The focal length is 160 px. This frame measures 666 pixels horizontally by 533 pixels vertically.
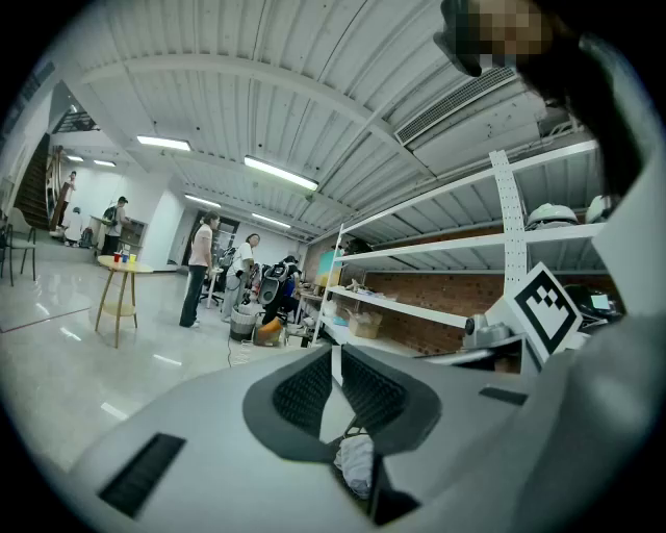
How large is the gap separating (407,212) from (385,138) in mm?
891

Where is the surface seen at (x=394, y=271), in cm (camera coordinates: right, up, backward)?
(78.5, -2.1, -192.2)

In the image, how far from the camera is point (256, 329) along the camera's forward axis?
6.411ft

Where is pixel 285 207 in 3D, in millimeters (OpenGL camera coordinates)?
(-1394, 1811, -4300)

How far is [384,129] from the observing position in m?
1.279

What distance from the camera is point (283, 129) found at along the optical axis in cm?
168.3

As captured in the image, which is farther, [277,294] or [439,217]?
[277,294]

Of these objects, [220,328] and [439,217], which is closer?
[439,217]

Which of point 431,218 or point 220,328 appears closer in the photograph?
point 431,218

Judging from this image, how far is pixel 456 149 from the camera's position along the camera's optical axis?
42.75 inches

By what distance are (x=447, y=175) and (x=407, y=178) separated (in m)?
0.844

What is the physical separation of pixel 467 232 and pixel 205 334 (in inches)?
126.75

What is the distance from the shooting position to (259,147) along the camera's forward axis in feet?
6.690

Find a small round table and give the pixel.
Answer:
[120, 281]

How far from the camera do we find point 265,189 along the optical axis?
135.47 inches

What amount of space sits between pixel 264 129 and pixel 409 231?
2428 mm

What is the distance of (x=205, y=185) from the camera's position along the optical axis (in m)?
3.431

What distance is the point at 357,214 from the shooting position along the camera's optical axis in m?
3.235
